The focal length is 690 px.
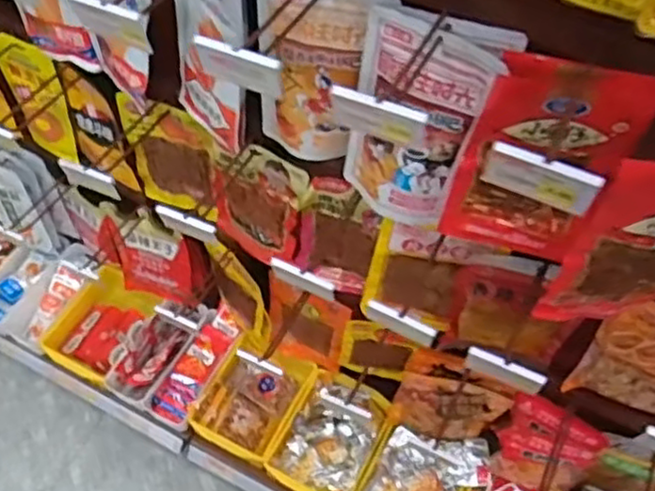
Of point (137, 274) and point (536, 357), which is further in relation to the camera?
point (137, 274)

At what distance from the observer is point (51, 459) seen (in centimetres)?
148.2

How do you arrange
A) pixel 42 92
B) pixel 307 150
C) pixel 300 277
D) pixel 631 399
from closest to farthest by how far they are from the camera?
pixel 300 277 < pixel 307 150 < pixel 631 399 < pixel 42 92

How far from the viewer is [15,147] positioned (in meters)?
1.286

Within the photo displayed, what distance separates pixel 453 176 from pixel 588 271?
17.7 centimetres

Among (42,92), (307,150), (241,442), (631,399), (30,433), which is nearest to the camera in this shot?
(307,150)

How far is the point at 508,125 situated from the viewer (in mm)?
716

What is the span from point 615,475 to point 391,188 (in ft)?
2.492

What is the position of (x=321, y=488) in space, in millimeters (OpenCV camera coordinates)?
(-14, 471, 1290)

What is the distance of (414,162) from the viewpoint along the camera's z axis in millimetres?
808

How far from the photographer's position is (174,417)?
1.344m

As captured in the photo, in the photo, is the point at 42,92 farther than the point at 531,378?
Yes

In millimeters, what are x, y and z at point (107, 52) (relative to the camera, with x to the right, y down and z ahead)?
(-310, -267, 962)

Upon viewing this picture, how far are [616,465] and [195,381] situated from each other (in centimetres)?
77.6

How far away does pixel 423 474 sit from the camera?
4.168 ft

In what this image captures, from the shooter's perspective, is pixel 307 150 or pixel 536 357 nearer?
pixel 307 150

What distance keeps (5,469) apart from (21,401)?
0.170 m

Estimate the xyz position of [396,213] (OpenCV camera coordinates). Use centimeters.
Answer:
(8.1, -3.6, 87.4)

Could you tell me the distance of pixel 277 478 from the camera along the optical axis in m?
1.301

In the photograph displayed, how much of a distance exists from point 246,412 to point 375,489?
0.997ft

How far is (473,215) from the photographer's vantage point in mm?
808

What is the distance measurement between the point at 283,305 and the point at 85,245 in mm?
519

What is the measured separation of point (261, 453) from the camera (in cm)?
135.3
